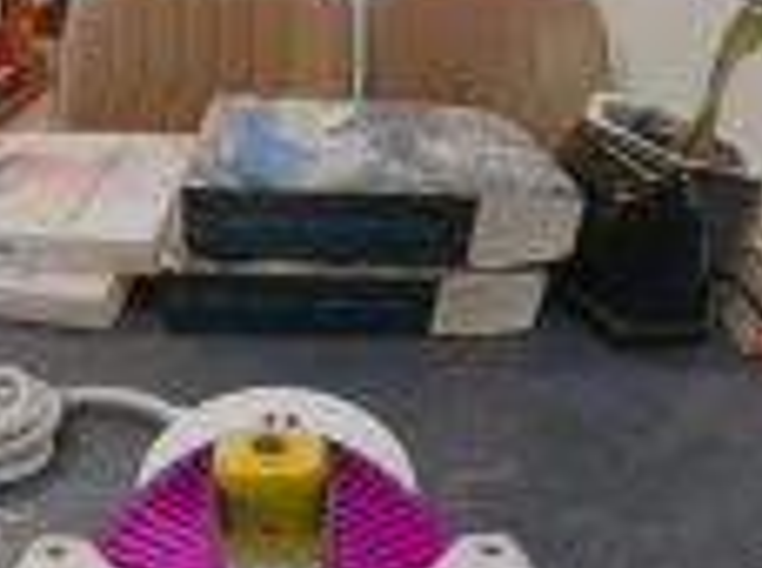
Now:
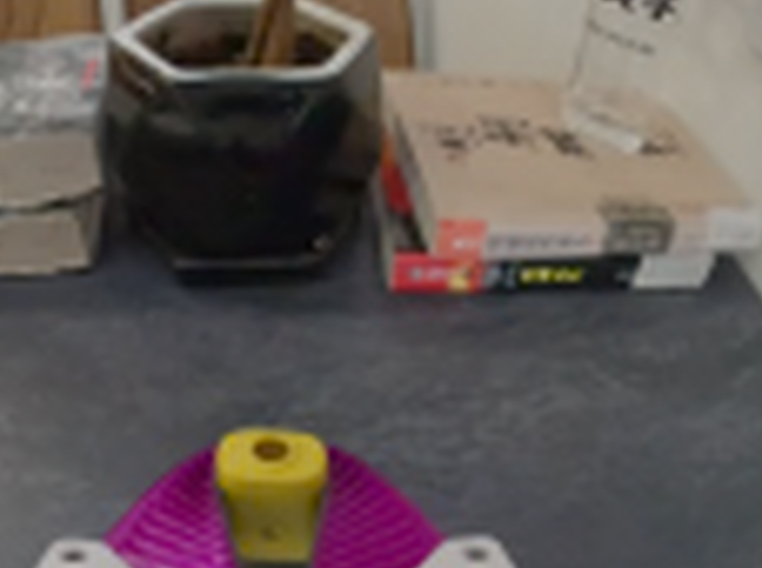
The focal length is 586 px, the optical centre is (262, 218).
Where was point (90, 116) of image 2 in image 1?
[571, 187]
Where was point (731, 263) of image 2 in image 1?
out of view
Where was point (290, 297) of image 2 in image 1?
[689, 359]
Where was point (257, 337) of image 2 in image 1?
[682, 390]
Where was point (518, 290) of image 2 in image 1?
out of view
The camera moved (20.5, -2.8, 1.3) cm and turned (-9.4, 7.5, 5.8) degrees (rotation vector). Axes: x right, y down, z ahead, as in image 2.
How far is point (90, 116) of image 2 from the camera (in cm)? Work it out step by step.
Same point in image 1: (571, 187)
Lens distortion: too large to triangulate
Depth: about 27.4 cm
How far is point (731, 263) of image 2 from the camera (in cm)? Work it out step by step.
Same point in image 1: out of view, so can't triangulate
Depth: about 29.7 cm
